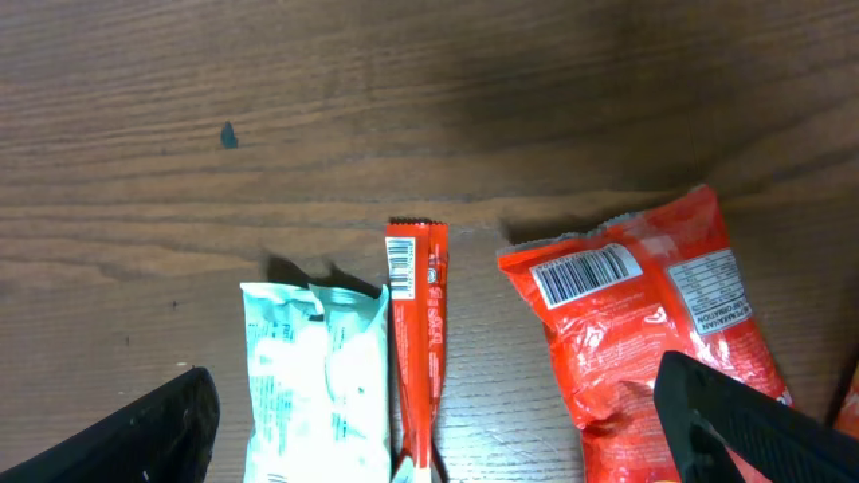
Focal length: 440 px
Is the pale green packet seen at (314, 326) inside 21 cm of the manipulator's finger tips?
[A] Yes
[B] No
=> A
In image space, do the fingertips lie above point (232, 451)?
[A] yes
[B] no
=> A
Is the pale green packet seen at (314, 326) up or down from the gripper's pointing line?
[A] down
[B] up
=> A
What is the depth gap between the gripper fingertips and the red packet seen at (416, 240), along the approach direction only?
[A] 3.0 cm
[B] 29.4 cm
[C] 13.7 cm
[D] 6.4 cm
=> C
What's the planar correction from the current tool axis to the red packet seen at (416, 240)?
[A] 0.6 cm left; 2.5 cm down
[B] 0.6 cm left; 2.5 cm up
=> A
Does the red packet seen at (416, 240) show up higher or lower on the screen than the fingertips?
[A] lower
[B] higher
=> B
